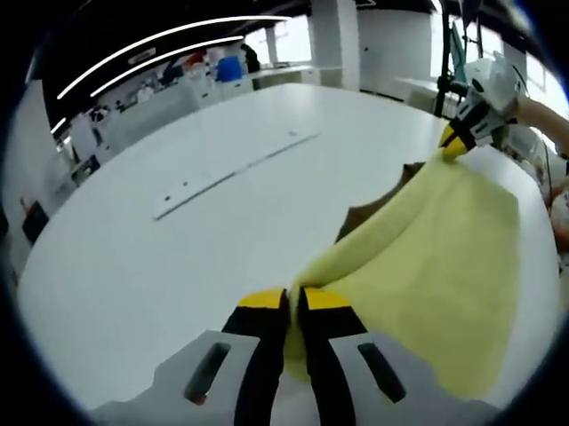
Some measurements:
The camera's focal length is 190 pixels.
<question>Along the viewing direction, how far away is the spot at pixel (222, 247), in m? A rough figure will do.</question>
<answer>0.16 m</answer>
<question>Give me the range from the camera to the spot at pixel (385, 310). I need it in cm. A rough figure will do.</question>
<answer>10 cm</answer>
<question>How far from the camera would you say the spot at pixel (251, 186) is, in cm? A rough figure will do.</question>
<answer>22 cm</answer>
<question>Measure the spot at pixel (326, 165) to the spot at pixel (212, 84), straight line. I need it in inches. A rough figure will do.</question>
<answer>83 in</answer>
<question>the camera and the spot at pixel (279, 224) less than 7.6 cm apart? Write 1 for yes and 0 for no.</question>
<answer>0</answer>
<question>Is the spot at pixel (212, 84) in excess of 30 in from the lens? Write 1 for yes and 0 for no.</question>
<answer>1</answer>
